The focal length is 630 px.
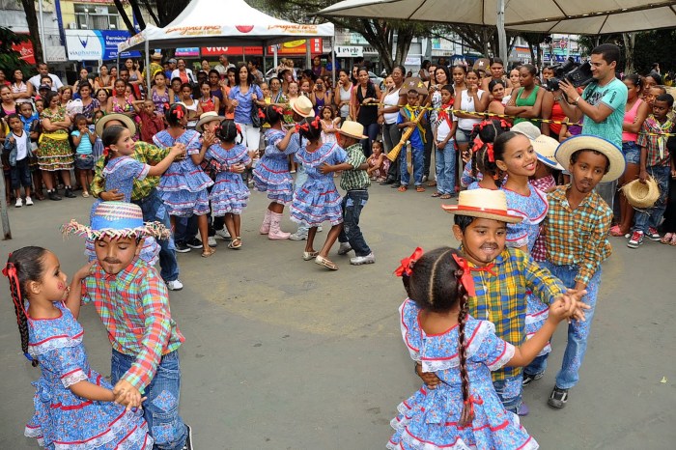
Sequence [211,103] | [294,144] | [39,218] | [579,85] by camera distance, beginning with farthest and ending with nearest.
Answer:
[211,103] > [39,218] > [294,144] > [579,85]

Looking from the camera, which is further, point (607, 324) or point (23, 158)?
point (23, 158)

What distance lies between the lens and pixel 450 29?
3934 centimetres

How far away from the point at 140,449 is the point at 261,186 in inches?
198

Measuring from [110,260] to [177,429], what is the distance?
2.89ft

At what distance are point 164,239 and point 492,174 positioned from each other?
2.84 m

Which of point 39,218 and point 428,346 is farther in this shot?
point 39,218

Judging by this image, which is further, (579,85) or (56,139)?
(56,139)

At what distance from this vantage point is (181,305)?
18.7 ft

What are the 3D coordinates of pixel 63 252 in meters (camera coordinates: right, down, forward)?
(-3.25, 0.33, 7.47)

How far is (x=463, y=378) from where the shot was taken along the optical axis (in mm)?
2438

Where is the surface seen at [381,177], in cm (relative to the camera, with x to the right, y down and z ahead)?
(77, -84, 1109)

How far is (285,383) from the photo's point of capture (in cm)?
419

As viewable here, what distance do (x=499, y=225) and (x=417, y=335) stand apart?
0.67 m

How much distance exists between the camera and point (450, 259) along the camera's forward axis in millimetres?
2420

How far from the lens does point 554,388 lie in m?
3.88

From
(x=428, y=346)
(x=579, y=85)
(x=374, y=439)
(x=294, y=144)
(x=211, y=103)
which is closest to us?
(x=428, y=346)

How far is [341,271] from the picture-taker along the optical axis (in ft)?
21.2

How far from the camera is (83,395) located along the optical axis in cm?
253

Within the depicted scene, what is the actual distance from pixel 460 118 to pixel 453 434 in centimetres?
720

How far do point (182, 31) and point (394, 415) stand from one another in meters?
10.5

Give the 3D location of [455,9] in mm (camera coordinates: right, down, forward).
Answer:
(2019, -3714, 10859)

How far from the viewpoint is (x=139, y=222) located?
2947mm
